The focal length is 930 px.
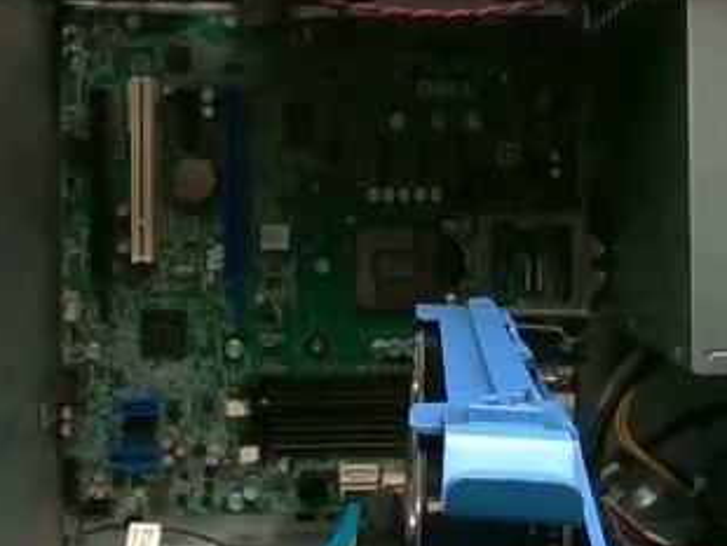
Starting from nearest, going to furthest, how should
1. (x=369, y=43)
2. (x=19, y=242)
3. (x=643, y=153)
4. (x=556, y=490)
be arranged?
(x=556, y=490) → (x=643, y=153) → (x=19, y=242) → (x=369, y=43)

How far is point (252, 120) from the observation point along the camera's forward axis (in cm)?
44.0

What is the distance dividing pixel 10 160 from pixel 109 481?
15.9cm

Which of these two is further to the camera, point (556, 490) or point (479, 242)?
point (479, 242)

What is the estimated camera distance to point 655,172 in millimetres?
335

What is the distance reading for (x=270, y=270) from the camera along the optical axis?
44.7 centimetres

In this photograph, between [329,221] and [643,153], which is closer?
[643,153]

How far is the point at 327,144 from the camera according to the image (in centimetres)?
43.9

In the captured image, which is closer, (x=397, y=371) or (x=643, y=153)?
(x=643, y=153)

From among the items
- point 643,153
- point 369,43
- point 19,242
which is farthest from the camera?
point 369,43

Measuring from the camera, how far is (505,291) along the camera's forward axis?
0.44m

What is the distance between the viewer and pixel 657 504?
0.45 meters

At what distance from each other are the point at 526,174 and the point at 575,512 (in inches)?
12.94

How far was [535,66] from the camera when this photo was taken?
1.417 feet

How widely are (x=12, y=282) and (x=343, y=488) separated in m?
0.18

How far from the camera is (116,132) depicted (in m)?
0.44

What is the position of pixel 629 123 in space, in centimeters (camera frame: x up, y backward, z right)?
(6.1, -36.8, 10.9)

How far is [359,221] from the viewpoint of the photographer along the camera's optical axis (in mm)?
443

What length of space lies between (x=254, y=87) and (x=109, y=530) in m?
0.22

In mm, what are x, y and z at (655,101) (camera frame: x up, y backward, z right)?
(63, -332, 108)

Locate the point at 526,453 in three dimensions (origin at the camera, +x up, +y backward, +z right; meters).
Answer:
(-0.024, -0.125, 0.022)

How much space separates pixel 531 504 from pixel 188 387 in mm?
349

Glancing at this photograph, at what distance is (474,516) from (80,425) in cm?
36.7
